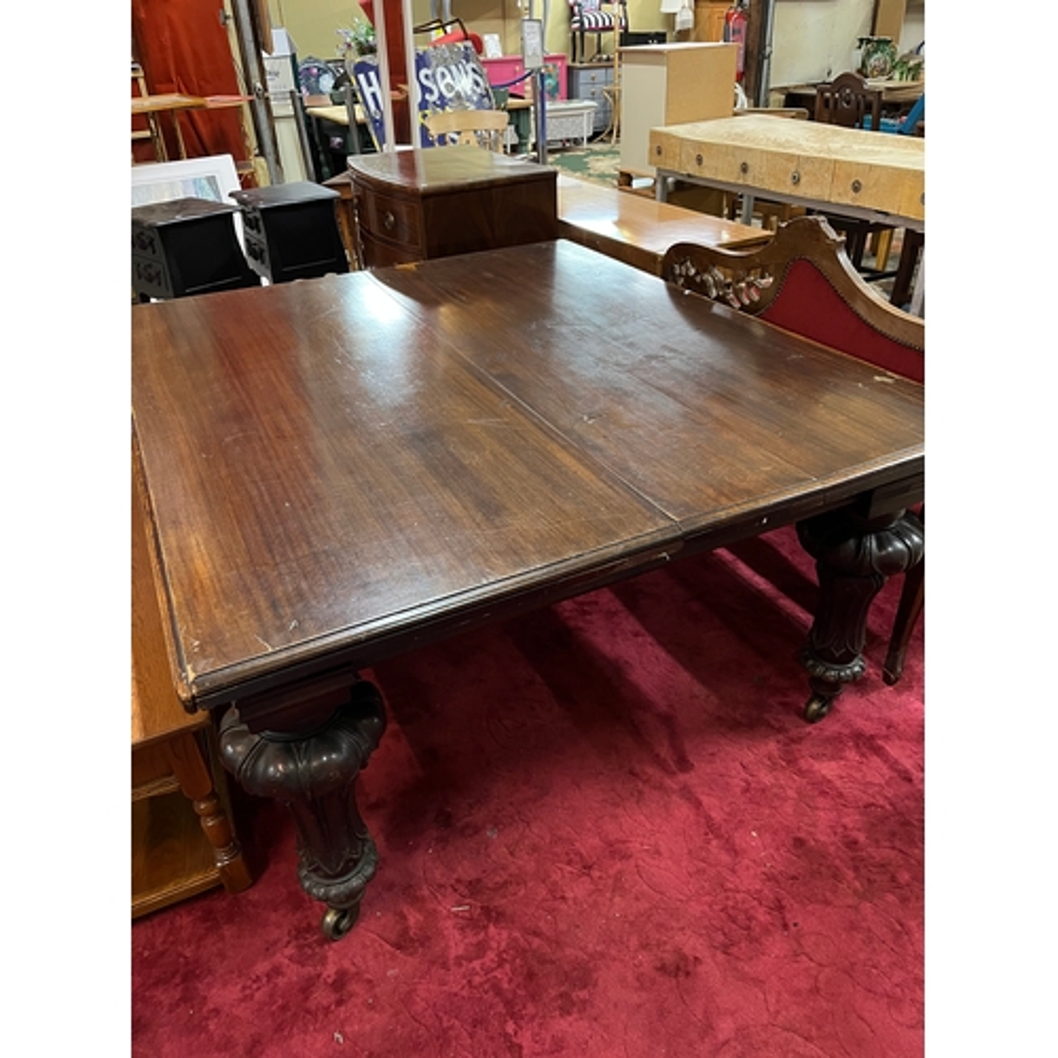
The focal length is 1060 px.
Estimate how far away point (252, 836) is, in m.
2.734
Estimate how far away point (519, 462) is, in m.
2.319
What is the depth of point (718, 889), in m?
2.564
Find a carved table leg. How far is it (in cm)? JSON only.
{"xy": [318, 794], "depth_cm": 214.9}
